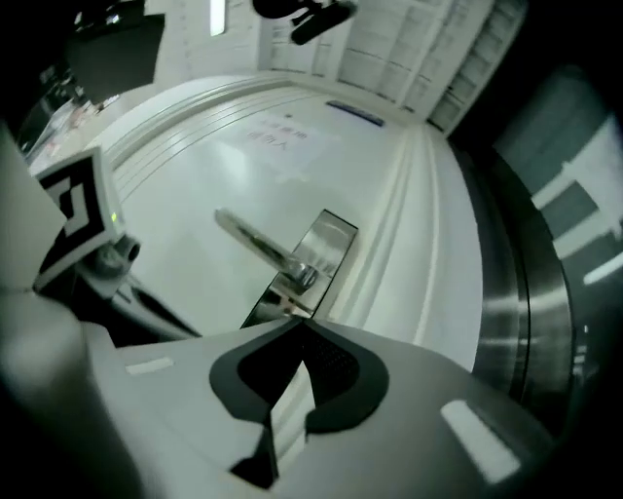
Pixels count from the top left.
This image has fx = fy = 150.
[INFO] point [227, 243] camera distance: 202 millimeters
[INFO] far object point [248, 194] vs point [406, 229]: point [248, 194]
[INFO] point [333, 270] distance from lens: 197 millimeters
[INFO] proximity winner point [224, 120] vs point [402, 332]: point [402, 332]
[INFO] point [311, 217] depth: 238 millimeters
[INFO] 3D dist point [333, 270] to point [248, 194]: 195 millimeters
